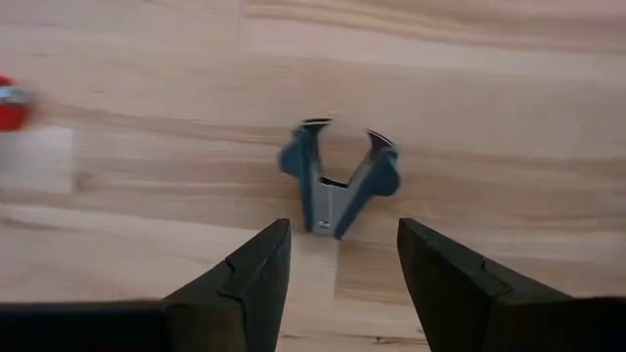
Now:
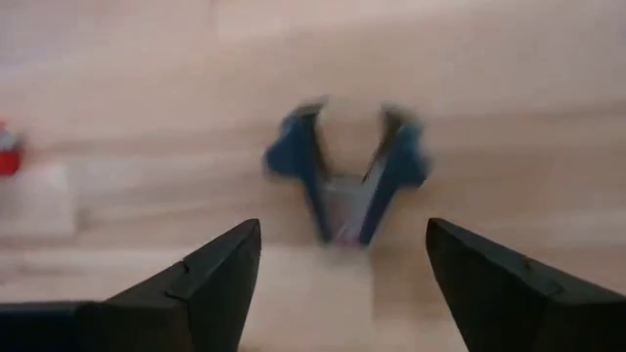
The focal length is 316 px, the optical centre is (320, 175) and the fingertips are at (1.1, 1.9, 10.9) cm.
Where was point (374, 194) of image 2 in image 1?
[353, 197]
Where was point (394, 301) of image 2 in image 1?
[352, 285]
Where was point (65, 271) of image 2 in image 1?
[56, 228]
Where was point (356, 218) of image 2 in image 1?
[335, 215]
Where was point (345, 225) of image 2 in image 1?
[326, 219]
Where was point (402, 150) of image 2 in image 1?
[381, 164]
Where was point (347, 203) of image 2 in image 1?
[330, 202]
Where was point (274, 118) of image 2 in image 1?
[283, 124]
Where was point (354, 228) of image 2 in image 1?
[332, 222]
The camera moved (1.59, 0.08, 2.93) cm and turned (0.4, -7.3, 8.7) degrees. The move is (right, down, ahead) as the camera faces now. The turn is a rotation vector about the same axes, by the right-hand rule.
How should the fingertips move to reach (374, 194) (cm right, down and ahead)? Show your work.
Match in image 1: (353, 197)
Lens distortion: small
Corrected for the turn = (353, 197) rotated by (-0.4, 7.3, -8.7) degrees = (398, 191)
Parallax in x = 398 - 374 = 24 px
Pixels from centre = 398 - 320 = 78 px
Depth = (focal length * move right - pixels from centre * move ahead) / parallax = (316 * 1.59 - 78 * 2.93) / 24 = (502.44 - 228.54) / 24 = 273.9 / 24 = 11.4 cm
Right of the camera = (x - centre x) * depth / focal length = (374 - 320) * 11.4 / 316 = 1.9 cm
Down from the camera = (y - centre y) * depth / focal length = (194 - 175) * 11.4 / 316 = 0.7 cm
From the fingertips = (right, down, depth) - fingertips = (1.9, 0.7, 11.4) - (1.1, 1.9, 10.9) = (0.8, -1.2, 0.5) cm
Between the fingers? maybe
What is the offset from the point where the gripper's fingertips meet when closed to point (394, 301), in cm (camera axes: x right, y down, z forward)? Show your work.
Match in image 1: (352, 285)
Lens distortion: small
Corrected for the turn = (352, 285) rotated by (-0.4, 7.3, -8.7) degrees = (410, 281)
Parallax in y = 281 - 301 = -20 px
Pixels from centre = 281 - 175 = 106 px
Depth = (focal length * move down - pixels from centre * move ahead) / parallax = (316 * 0.08 - 106 * 2.93) / (-20) = (25.28 - 310.58) / (-20) = -285.3 / (-20) = 14.3 cm
Right of the camera = (x - centre x) * depth / focal length = (394 - 320) * 14.3 / 316 = 3.3 cm
Down from the camera = (y - centre y) * depth / focal length = (301 - 175) * 14.3 / 316 = 5.7 cm
From the fingertips = (right, down, depth) - fingertips = (3.3, 5.7, 14.3) - (1.1, 1.9, 10.9) = (2.2, 3.8, 3.4) cm
Between the fingers? no
